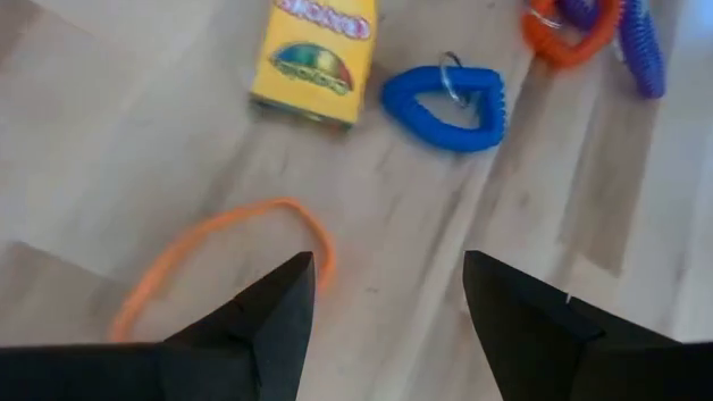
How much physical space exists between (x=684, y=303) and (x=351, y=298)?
182 mm

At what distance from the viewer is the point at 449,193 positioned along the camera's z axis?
15.2 centimetres

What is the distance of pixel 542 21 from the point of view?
0.572ft

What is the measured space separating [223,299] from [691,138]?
0.879ft

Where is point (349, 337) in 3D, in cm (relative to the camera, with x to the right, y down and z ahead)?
(-0.3, 4.9, 12.9)

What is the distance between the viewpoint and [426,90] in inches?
5.82

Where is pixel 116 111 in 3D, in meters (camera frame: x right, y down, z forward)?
(-0.077, -0.028, 0.118)

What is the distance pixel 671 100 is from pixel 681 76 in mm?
22

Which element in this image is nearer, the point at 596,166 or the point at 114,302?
the point at 114,302

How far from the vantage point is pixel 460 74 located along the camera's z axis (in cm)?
15.1

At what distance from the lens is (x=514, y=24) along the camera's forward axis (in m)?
0.180

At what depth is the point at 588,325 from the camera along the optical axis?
0.204 ft

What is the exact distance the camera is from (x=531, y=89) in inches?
6.95

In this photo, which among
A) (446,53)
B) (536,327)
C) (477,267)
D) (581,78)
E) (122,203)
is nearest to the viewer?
(536,327)

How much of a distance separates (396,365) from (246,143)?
0.096 meters

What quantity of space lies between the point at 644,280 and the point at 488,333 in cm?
14.5

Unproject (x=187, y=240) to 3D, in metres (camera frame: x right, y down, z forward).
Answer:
(-0.054, 0.013, 0.118)

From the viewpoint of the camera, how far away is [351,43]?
0.131 m

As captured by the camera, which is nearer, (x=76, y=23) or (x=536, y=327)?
(x=536, y=327)

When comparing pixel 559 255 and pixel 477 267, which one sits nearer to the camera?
pixel 477 267

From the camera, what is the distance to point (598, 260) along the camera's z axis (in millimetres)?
173

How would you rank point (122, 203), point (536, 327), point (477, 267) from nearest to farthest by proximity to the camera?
1. point (536, 327)
2. point (477, 267)
3. point (122, 203)

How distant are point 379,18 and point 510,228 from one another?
0.350ft
